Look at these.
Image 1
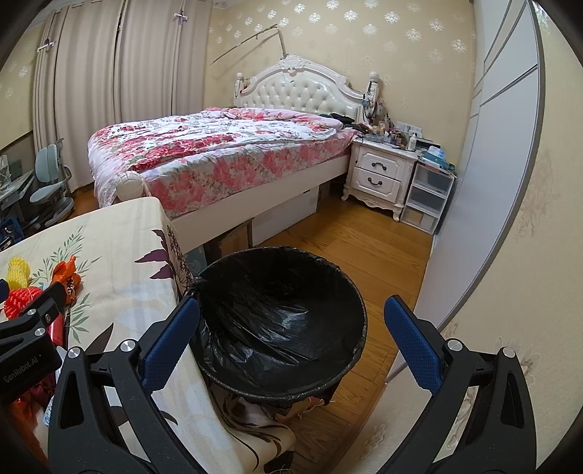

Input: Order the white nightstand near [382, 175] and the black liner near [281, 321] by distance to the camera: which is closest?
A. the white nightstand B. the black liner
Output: B. the black liner
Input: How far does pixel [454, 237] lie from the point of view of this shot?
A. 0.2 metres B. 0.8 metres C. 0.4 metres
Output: B. 0.8 metres
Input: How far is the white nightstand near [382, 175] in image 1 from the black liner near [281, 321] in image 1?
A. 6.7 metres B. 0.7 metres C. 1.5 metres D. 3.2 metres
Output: C. 1.5 metres
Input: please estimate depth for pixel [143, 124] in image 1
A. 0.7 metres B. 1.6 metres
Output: B. 1.6 metres
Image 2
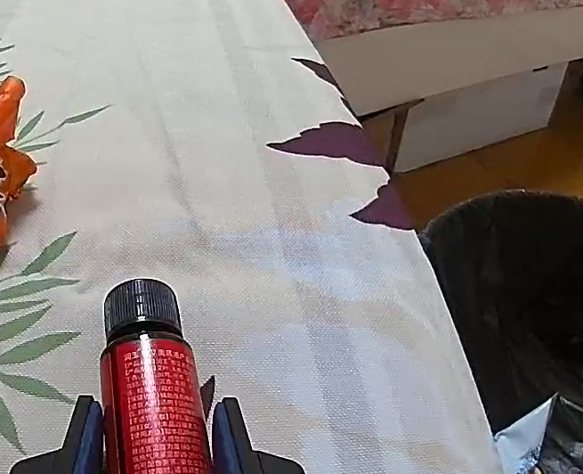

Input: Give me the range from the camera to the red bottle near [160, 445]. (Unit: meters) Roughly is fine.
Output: 0.1 metres
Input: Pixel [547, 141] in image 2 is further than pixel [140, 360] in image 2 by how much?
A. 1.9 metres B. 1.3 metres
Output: B. 1.3 metres
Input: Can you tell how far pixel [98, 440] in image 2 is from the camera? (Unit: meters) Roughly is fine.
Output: 0.1 metres
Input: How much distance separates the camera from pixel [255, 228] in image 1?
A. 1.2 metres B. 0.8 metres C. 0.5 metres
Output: A. 1.2 metres
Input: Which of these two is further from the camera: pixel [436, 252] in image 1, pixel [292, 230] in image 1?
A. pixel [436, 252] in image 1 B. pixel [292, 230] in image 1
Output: B. pixel [292, 230] in image 1
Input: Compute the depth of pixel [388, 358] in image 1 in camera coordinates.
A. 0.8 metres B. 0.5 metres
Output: A. 0.8 metres
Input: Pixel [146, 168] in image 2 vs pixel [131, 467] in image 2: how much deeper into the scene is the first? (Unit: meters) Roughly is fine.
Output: 0.1 metres
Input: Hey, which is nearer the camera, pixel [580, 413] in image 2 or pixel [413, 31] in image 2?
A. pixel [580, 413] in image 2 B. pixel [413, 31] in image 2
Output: A. pixel [580, 413] in image 2
